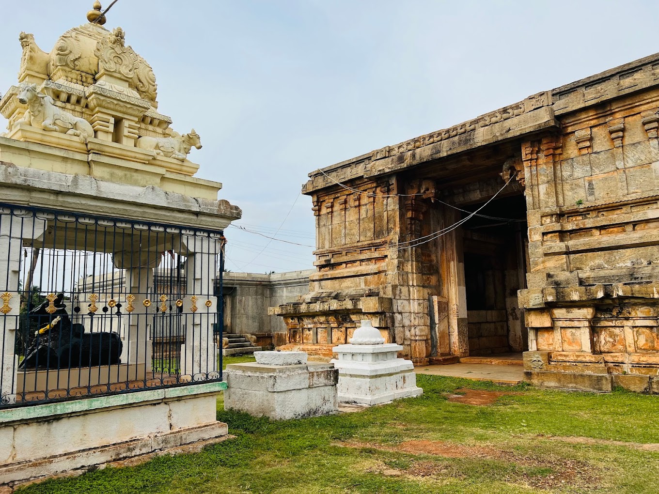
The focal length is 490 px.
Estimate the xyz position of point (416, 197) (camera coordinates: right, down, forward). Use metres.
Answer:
(2.51, -1.41, 13.97)

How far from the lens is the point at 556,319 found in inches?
370

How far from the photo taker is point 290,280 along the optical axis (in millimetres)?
19891

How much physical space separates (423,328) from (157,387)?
31.6 ft

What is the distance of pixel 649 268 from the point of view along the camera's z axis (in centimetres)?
889

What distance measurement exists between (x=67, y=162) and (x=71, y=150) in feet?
0.67

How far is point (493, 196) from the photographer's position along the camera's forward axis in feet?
45.1

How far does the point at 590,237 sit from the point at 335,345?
707cm

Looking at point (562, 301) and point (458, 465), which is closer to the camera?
point (458, 465)

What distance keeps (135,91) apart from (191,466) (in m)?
4.43

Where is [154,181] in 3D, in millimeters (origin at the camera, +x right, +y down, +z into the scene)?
(-1973, -736, 5508)

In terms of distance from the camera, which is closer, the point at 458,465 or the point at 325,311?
the point at 458,465

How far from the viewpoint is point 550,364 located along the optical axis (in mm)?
9289

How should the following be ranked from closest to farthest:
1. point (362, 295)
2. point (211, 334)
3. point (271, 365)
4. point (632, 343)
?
1. point (211, 334)
2. point (271, 365)
3. point (632, 343)
4. point (362, 295)

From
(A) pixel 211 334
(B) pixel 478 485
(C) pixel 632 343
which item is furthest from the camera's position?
(C) pixel 632 343

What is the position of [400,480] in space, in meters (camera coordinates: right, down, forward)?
(0.60, 1.97, 4.12)

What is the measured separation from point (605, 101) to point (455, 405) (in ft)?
22.7

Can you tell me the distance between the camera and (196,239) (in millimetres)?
5621

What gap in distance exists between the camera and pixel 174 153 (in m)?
5.92

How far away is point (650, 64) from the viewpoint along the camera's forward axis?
945cm

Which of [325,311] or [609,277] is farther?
[325,311]

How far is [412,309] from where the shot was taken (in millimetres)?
13352

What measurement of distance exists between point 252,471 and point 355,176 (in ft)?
36.7
